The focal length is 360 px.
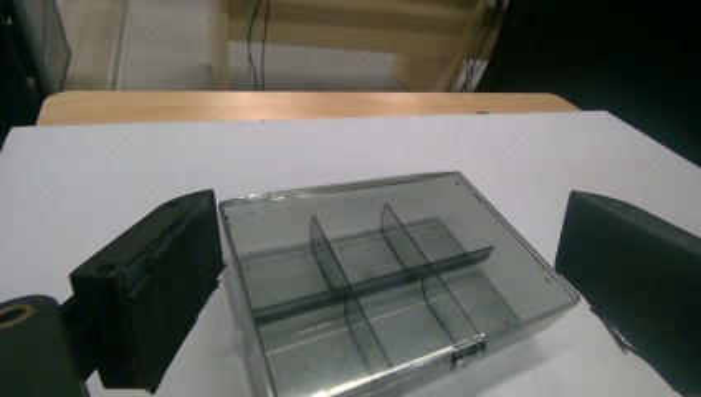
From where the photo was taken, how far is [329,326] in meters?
0.214

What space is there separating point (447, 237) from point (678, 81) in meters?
1.029

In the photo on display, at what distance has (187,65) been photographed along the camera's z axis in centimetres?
189.9

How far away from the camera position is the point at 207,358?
0.611ft

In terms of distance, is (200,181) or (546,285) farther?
(200,181)

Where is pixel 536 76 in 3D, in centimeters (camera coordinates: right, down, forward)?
(68.9, -45.1, 132.3)

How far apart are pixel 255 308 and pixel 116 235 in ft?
0.343

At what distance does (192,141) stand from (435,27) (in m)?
1.582

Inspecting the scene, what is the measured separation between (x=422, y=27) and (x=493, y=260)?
1589mm

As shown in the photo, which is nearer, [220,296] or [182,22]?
[220,296]

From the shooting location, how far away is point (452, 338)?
224mm

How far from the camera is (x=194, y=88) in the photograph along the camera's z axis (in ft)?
5.659

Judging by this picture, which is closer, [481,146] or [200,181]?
[200,181]

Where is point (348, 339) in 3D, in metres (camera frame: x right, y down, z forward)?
(-0.002, 0.083, 0.210)

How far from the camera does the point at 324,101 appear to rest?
47.4 cm

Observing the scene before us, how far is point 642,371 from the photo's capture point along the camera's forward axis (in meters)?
0.237

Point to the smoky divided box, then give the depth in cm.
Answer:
[389, 280], 24.0 cm

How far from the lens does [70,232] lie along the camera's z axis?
224 mm
